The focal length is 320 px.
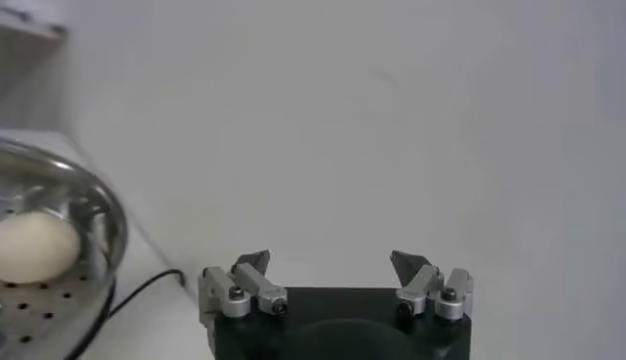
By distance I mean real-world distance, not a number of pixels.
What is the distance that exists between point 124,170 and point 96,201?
360mm

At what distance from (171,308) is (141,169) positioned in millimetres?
274

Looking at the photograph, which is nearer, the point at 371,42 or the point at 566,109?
the point at 566,109

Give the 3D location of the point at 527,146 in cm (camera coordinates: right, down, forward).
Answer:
(17.9, -3.0, 27.0)

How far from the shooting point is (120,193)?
66.6 cm

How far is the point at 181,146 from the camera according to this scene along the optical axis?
545 millimetres

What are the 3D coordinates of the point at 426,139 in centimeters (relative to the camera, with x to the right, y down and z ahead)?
(10.8, -4.1, 31.2)

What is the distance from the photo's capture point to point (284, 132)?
0.41 m

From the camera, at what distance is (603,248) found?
0.804 feet

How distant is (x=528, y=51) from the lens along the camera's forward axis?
265 mm

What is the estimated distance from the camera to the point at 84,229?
329mm

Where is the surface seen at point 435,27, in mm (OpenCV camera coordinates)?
(114, -147, 305)

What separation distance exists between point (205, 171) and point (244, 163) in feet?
0.29

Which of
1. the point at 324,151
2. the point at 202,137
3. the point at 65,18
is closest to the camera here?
the point at 324,151

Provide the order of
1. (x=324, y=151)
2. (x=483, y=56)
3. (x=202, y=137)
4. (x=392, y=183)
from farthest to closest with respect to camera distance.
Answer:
(x=202, y=137) > (x=324, y=151) > (x=392, y=183) > (x=483, y=56)

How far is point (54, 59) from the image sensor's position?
80.7 cm

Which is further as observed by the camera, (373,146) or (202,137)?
(202,137)

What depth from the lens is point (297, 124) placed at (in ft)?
1.31

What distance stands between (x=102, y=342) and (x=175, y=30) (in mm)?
487

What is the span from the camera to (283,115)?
413 mm

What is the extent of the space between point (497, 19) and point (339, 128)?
178 millimetres

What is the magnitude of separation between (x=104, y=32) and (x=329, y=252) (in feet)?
2.24

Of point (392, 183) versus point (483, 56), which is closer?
point (483, 56)
